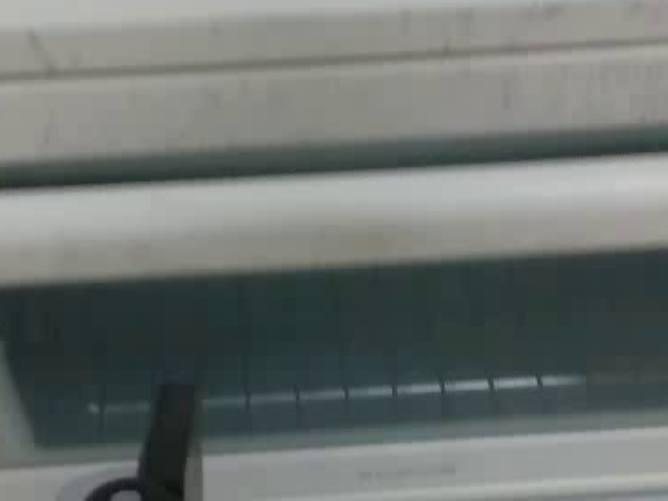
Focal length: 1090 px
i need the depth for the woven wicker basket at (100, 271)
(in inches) This photo doesn't show any woven wicker basket.
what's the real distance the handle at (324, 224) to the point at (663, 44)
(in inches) about 4.1 in
